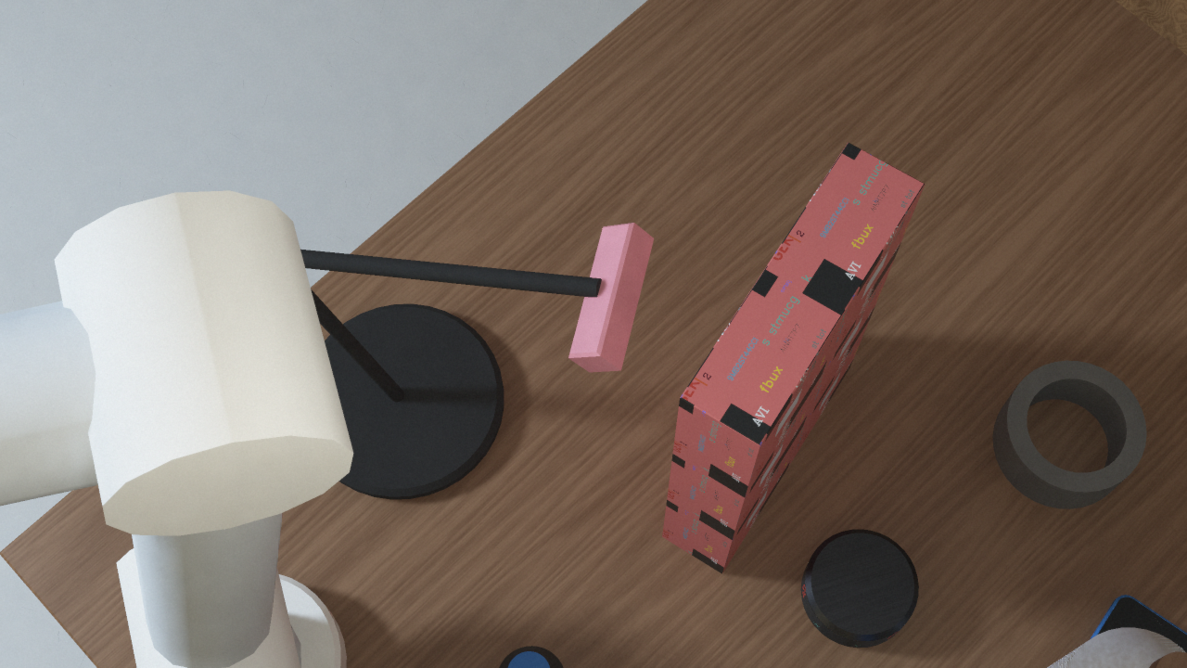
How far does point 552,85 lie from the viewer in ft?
4.47

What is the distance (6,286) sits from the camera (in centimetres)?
224.8

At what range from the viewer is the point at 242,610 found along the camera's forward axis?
2.883ft

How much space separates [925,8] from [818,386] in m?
0.48

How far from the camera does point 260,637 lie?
977 millimetres

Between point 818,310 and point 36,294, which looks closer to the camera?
point 818,310

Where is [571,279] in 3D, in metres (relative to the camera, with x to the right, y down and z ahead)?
(-0.013, -0.033, 0.945)

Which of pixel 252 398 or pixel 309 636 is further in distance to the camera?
pixel 309 636

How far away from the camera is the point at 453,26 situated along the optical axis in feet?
7.89

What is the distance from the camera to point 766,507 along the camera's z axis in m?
1.22

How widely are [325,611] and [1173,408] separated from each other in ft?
2.25

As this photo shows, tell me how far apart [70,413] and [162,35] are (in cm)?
190.4

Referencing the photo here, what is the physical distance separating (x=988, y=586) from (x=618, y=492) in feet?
0.96

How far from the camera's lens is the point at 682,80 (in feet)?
4.48

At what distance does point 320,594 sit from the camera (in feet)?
3.93

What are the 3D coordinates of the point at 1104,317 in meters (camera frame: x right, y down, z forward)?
(0.420, -0.013, 1.278)

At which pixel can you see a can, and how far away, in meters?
(860, 588), 1.161 meters

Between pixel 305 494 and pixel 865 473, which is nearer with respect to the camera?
pixel 305 494
